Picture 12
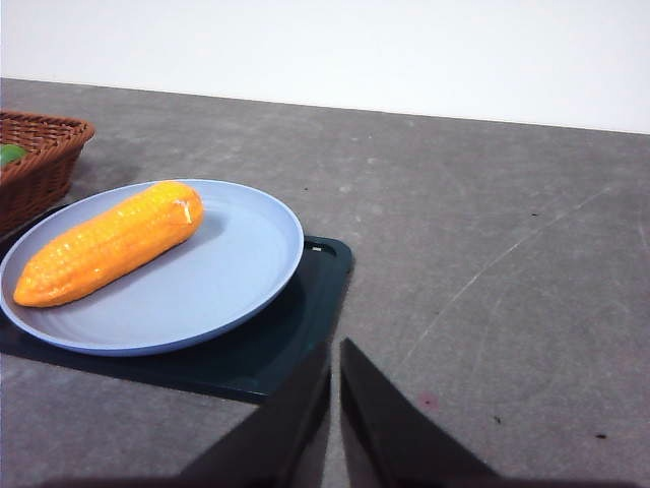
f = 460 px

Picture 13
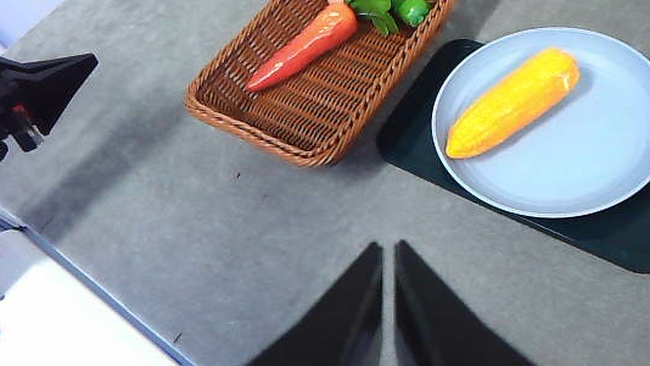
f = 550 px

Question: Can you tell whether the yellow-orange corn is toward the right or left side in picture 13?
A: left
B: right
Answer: B: right

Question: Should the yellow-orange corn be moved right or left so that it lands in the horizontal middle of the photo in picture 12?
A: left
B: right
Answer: B: right

